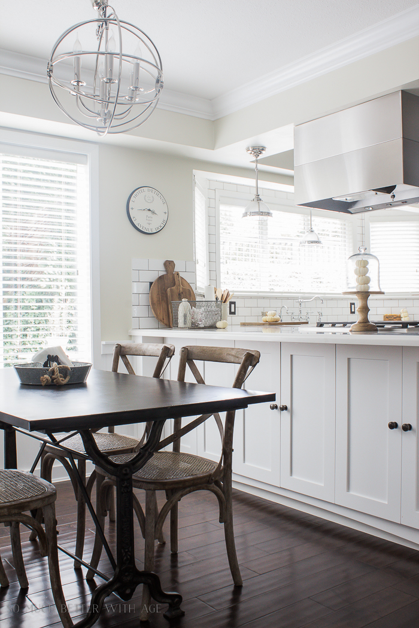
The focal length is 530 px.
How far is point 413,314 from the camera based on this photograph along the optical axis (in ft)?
20.5

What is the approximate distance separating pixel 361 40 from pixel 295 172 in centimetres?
84

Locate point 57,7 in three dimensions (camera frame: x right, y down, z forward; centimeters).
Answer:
(-80, -162, 282)

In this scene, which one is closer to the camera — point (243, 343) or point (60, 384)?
point (60, 384)

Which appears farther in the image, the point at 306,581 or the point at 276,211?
the point at 276,211

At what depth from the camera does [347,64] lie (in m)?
3.24

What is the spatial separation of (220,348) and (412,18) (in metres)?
2.09

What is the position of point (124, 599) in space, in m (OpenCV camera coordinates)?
(-0.27, 0.90, 1.67)

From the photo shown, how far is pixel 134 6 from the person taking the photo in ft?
9.30

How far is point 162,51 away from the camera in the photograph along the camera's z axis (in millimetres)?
3316

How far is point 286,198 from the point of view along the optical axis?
18.7 feet

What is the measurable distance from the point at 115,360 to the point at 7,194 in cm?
159

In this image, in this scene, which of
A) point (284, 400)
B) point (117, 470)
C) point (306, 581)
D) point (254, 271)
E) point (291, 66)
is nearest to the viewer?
point (117, 470)

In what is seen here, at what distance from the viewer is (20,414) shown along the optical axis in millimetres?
1441

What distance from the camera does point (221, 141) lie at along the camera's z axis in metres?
4.09

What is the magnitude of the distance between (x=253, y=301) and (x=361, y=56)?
2.57 meters

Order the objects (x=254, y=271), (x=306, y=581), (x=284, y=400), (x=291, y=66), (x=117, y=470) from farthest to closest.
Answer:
1. (x=254, y=271)
2. (x=291, y=66)
3. (x=284, y=400)
4. (x=306, y=581)
5. (x=117, y=470)

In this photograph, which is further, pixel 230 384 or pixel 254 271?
pixel 254 271

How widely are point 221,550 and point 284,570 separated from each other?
0.33 m

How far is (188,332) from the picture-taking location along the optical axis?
3.50m

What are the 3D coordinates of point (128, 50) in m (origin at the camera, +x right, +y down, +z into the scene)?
(-0.51, -1.66, 3.37)

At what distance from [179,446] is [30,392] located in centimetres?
68

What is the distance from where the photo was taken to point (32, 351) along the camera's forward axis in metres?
3.62
